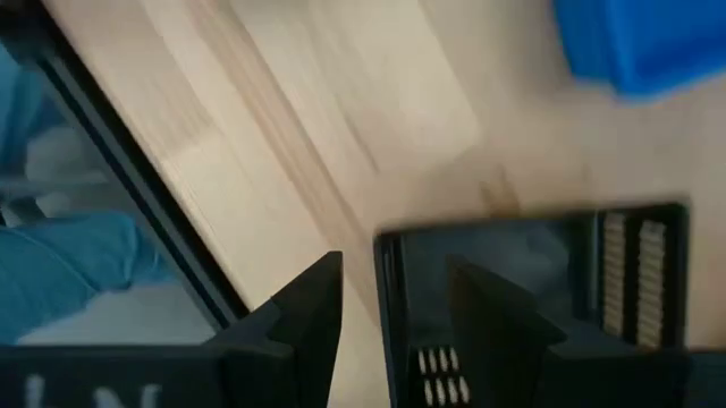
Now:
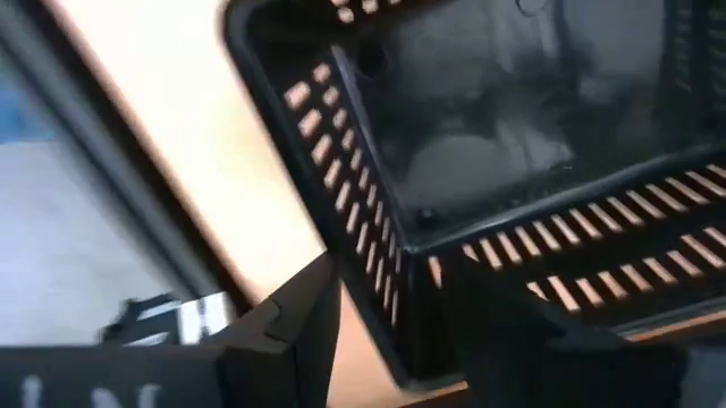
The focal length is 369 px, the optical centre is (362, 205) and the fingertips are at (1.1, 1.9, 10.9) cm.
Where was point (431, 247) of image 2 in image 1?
[421, 345]
